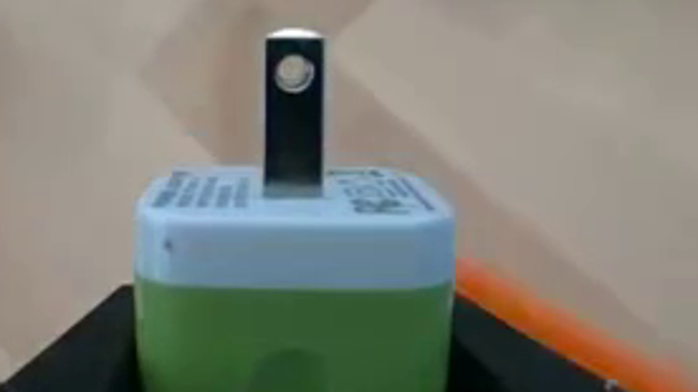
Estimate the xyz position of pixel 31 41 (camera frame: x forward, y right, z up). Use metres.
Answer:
(0.288, -0.117, 0.057)

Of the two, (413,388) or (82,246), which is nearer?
(413,388)

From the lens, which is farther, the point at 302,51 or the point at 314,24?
the point at 314,24

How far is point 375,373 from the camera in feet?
0.263

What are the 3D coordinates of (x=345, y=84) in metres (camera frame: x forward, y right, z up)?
(0.265, -0.002, 0.036)

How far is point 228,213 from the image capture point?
80 mm

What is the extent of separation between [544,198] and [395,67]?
61 mm

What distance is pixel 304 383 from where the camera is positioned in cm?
8.0

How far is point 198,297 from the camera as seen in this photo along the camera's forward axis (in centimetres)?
7.8

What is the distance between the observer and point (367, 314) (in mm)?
79

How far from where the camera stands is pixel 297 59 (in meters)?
0.093

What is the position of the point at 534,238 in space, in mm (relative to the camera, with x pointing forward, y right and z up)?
(242, 51, -12)

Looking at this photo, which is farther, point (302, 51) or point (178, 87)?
point (178, 87)

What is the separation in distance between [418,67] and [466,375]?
0.188 metres

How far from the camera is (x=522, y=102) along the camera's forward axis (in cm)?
25.6

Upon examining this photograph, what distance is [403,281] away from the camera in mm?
79

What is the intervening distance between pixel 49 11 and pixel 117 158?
69 mm

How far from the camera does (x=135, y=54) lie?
0.280m

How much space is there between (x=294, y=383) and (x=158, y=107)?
20.7 cm

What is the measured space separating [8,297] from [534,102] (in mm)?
176

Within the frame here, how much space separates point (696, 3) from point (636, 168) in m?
0.054
